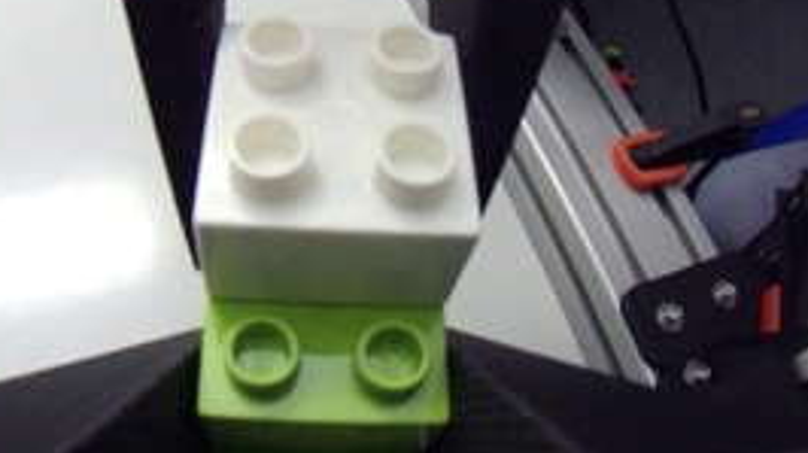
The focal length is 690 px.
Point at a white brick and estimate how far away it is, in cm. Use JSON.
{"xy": [335, 211], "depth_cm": 7.3}
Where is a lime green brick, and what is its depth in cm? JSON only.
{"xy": [323, 375], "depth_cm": 8.5}
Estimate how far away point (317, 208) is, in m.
0.073
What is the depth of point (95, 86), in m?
0.353
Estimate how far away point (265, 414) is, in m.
0.082
